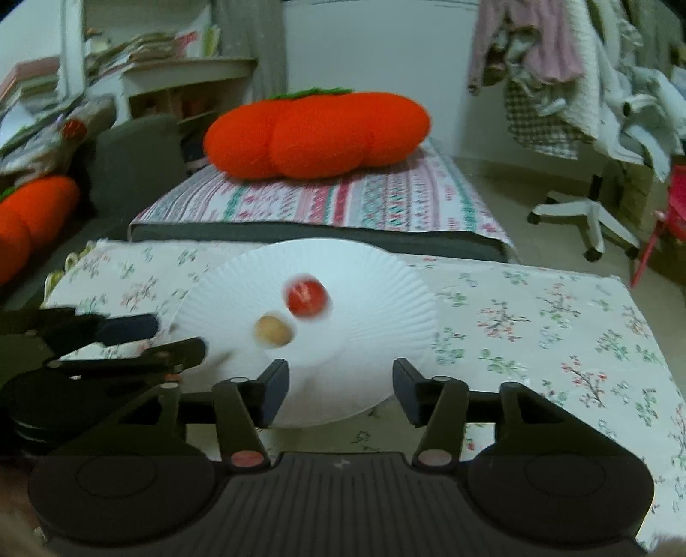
> I'd like the distance from the camera to the white cloth at x=536, y=326. Measure in inches. Leave out the unit.
10.7
> I'd like the distance from the camera to the spot at pixel x=246, y=388. Measure in inches. Leave out the unit.
3.9
> I'd like the distance from the camera to the spot at pixel x=507, y=209. Measure in inches. Leave out the unit.
49.4
> I'd like the distance from the camera to the spot at pixel x=568, y=328. Measure in inches. Leave out the unit.
10.5
> I'd like the distance from the camera to the spot at pixel x=324, y=45. Measure in inches. Leave out the unit.
55.0
> I'd like the distance from the camera to the spot at pixel x=569, y=131. Measure in inches. Leave out the unit.
28.6
> At what distance from the camera does the spot at pixel x=257, y=43 appear? Measure in inches. Leave out the unit.
51.0
